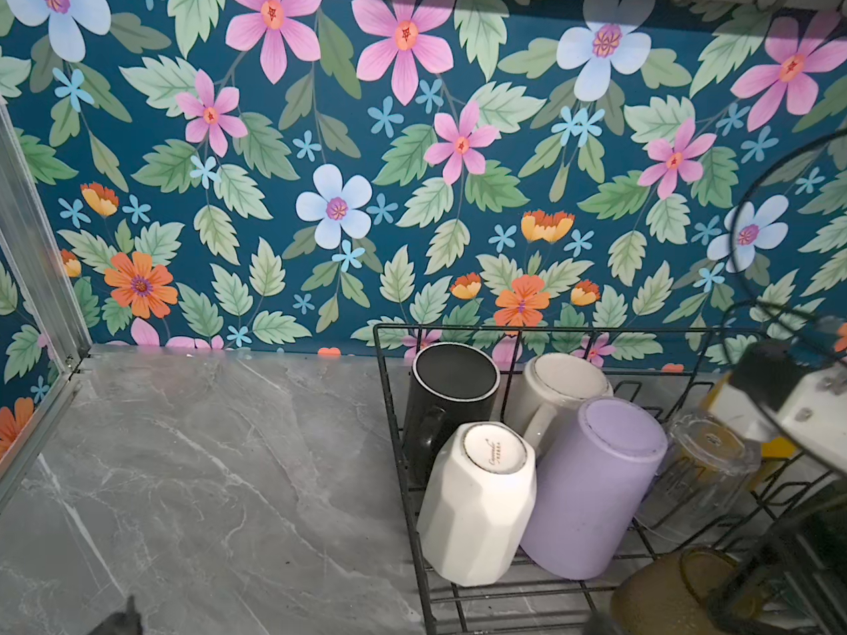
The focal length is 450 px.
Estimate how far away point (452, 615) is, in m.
0.371
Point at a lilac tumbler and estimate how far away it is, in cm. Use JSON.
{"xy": [602, 460], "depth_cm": 30.7}
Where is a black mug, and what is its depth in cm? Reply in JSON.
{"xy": [455, 371], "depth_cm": 40.7}
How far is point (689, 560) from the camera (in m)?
0.309
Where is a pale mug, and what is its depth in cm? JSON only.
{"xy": [562, 380], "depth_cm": 42.7}
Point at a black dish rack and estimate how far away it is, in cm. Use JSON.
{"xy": [504, 630], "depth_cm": 36.2}
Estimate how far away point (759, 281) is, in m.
0.582
